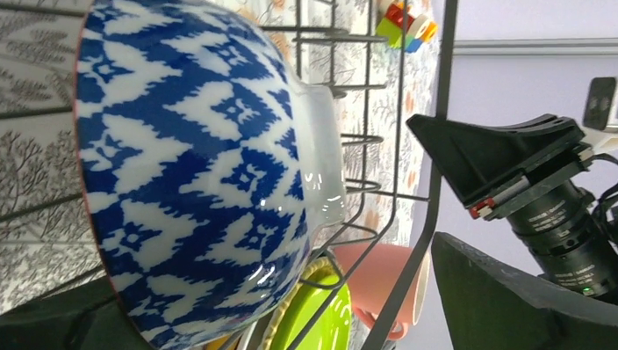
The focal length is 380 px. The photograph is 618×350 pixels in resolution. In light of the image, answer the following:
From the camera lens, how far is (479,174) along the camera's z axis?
29.2cm

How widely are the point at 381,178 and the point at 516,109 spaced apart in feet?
1.611

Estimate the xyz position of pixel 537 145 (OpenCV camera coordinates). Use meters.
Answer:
(0.172, -0.022, 0.276)

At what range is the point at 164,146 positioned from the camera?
0.067 meters

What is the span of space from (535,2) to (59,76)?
828mm

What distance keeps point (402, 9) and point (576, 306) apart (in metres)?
0.455

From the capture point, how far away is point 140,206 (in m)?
0.065

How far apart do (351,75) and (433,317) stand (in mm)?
667

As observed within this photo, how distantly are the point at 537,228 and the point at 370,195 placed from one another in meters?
0.271

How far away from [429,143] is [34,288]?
26.9 centimetres

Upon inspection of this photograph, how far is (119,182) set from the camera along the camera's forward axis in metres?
0.063

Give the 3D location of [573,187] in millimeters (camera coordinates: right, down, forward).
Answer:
(209, 10, 286)

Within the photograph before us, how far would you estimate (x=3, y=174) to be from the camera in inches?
5.37

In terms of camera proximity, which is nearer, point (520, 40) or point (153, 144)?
point (153, 144)

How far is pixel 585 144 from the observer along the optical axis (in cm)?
26.5

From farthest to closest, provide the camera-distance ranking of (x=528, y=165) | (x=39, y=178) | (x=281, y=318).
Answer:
(x=528, y=165), (x=281, y=318), (x=39, y=178)

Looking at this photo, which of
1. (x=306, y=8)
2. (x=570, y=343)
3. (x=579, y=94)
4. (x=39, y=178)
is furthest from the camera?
(x=579, y=94)

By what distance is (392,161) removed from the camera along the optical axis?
0.641 metres

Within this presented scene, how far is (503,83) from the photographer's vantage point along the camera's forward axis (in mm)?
881

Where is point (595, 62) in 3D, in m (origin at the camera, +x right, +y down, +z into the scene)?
(0.631, -0.247, 0.805)

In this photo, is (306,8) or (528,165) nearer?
(528,165)

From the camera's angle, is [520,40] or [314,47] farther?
[520,40]

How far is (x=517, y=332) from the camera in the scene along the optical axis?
0.076 metres
